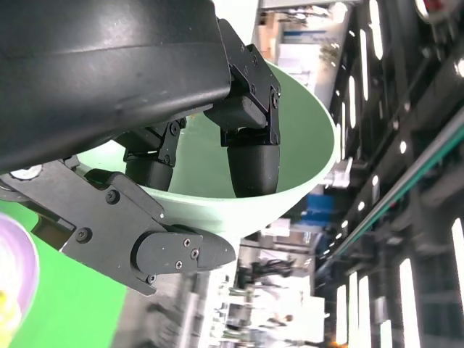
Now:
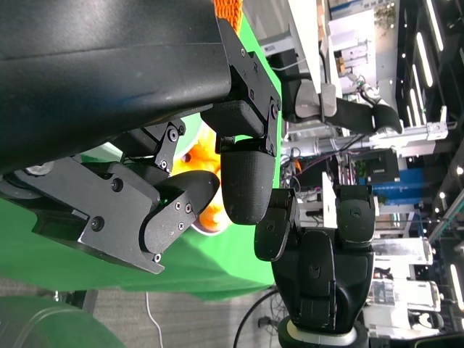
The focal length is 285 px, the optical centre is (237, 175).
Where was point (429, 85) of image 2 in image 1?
[352, 126]
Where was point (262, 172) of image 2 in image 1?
moved
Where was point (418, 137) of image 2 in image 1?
[327, 179]
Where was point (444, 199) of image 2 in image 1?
[346, 227]
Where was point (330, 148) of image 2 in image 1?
hidden
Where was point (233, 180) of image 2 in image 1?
moved
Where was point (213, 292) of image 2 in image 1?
out of view
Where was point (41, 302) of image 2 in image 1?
out of view
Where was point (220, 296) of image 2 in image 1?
out of view
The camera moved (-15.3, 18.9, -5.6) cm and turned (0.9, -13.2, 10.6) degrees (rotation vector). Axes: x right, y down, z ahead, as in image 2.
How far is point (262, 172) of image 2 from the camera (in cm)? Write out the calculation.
Match in image 1: it moved, so can't triangulate
Depth by eye ≈ 14.0 cm
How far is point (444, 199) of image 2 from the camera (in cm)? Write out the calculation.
Match in image 1: (346, 227)
Lens distortion: small
Corrected for the turn = (346, 227) rotated by (-0.9, 13.2, -10.6) degrees = (440, 208)
Parallax in y = 208 − 199 = 9 px, too small to triangulate
Depth by eye ≈ 576.4 cm
